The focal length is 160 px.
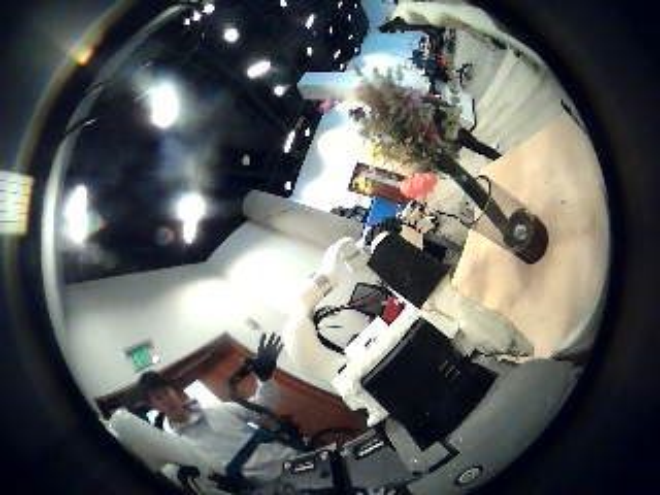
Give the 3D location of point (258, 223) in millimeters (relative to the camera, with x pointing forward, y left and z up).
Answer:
(3293, 1498, 447)

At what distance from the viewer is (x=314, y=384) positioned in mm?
1181

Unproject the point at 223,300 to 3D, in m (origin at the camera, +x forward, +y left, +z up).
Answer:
(1.794, 1.382, -0.763)

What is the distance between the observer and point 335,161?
3898 millimetres

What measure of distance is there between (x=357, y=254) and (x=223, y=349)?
163.9 cm

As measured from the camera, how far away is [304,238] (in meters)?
2.863

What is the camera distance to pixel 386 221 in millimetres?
449

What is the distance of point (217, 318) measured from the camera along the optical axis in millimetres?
1512

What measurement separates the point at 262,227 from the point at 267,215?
42.6 centimetres

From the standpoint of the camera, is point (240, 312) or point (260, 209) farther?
point (260, 209)

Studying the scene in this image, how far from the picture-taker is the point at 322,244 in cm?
279.6

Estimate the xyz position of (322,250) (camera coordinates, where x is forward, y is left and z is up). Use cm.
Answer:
(297.9, 6.0, -13.1)

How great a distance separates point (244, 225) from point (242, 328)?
2.320 m

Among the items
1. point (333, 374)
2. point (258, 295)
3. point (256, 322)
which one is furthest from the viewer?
point (258, 295)

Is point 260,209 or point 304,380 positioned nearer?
point 304,380

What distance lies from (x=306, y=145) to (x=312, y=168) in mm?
747

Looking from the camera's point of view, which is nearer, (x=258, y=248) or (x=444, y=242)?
(x=444, y=242)

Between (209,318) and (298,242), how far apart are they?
2.027m

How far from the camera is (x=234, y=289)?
6.540 feet

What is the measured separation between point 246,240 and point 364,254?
2794mm

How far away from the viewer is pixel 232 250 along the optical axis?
258.0 centimetres

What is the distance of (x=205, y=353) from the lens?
103.3 centimetres

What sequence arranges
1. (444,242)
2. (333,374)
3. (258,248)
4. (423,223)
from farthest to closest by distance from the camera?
(258,248)
(444,242)
(423,223)
(333,374)
